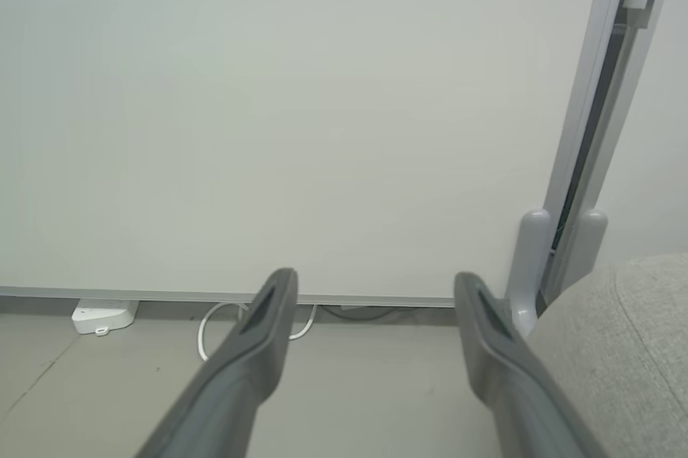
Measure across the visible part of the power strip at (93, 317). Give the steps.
Physical size ~ 10.3 cm
Edges: (71, 317), (134, 318)
Apparent size = sqrt((134 - 71)**2 + (318 - 317)**2) = 63 px
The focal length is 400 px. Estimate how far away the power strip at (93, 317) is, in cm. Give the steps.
Depth = focal length * physical size / apparent size = 400 * 10.3 / 63 = 65.4 cm
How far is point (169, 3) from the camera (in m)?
0.430
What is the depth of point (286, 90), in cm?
47.9
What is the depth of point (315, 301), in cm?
66.6
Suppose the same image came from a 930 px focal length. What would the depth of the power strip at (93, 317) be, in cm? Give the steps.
Depth = focal length * physical size / apparent size = 930 * 10.3 / 63 = 152.0 cm
